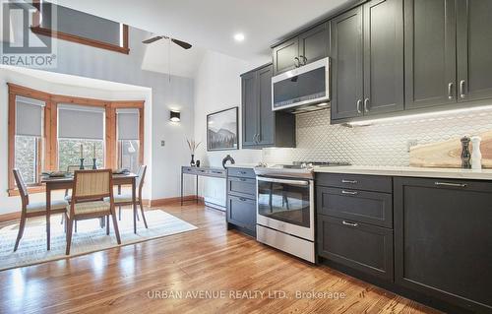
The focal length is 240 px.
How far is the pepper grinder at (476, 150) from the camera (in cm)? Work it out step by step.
Edge pixels: (476, 135), (476, 169)
Physical size ≈ 24.4 cm
Size in pixels = 169 - 135 = 34 px
Distance = focal length × physical size / size in pixels = 240 × 24.4 / 34 = 172.2 cm
